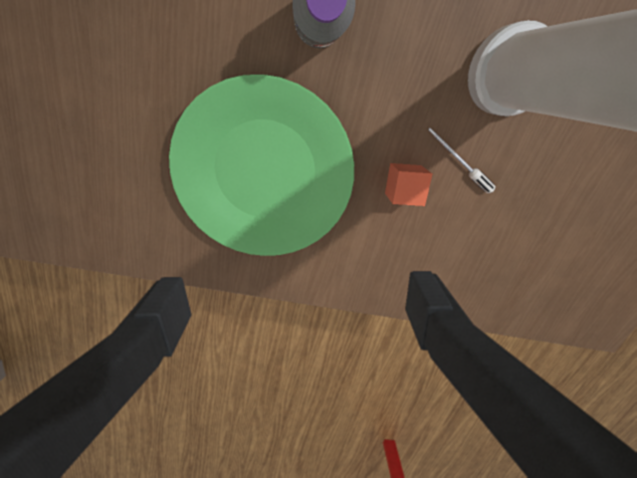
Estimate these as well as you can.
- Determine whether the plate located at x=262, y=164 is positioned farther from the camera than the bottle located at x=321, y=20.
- yes
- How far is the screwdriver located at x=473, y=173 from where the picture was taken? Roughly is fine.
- I'd say 40 centimeters.
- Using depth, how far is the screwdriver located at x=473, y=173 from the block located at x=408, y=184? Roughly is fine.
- 9 centimeters
